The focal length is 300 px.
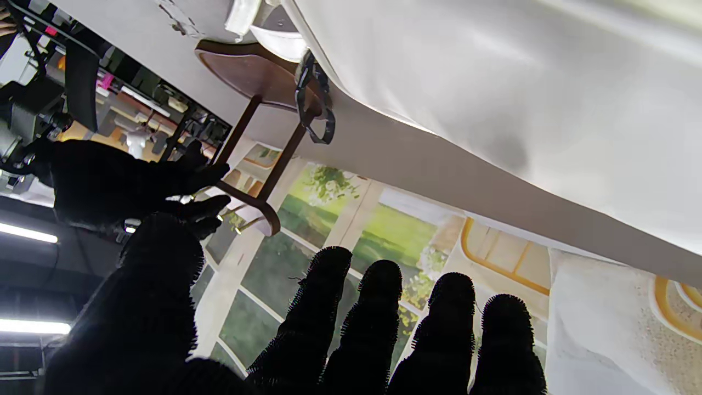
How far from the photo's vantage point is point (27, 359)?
2.336 metres

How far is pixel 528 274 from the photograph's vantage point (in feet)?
1.723

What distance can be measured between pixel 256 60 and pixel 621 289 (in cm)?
60.1

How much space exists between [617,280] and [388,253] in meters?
0.381

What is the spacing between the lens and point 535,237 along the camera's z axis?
1.685 ft

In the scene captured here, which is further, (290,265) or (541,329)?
(290,265)

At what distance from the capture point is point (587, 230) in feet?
1.195

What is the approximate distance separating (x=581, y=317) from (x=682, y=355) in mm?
112

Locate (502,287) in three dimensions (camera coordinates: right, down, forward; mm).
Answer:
(288, 141, 541)

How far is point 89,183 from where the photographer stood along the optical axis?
0.280 metres

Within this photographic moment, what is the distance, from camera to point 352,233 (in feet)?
2.355

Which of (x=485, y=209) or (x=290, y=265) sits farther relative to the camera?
(x=290, y=265)

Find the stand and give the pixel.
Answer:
[250,74]

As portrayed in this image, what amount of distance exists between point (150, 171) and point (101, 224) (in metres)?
0.069

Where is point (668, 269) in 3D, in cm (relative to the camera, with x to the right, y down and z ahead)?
(38.0, 6.9, 34.3)

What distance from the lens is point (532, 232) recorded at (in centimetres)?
48.1

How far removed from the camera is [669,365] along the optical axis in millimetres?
387

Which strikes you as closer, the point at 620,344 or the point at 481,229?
the point at 620,344
